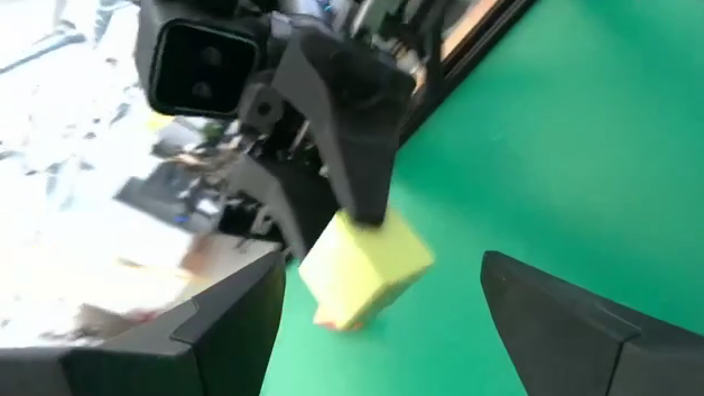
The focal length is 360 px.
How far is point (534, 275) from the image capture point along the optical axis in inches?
3.32

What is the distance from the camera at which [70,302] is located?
169.78 inches

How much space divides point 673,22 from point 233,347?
40.3 centimetres

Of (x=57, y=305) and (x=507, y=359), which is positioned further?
(x=57, y=305)

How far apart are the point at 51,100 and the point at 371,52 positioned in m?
5.01

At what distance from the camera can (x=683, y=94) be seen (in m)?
0.26

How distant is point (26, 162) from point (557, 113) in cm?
512.5

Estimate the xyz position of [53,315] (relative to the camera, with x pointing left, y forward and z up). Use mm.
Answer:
(3503, 4246, -1381)

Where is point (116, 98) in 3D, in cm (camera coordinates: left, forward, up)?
(267.3, 412.5, 112.9)

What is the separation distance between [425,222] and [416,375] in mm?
176

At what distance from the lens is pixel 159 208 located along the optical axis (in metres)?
4.60

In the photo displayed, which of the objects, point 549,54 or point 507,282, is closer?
point 507,282

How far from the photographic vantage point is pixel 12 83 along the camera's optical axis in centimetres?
369.9

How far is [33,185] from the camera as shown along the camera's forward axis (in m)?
3.97

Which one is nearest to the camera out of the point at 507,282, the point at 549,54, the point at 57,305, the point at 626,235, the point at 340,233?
the point at 507,282

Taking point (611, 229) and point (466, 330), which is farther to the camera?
point (466, 330)

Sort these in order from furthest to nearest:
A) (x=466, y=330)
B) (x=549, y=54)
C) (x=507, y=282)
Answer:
(x=549, y=54) → (x=466, y=330) → (x=507, y=282)

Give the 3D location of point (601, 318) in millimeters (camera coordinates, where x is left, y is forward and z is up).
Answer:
(-45, 63, -21)

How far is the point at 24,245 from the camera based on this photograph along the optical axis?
402.9cm

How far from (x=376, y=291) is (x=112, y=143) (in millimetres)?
5003

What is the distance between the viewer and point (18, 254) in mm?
4019

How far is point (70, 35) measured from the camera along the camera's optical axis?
12.510 feet

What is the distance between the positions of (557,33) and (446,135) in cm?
17.3
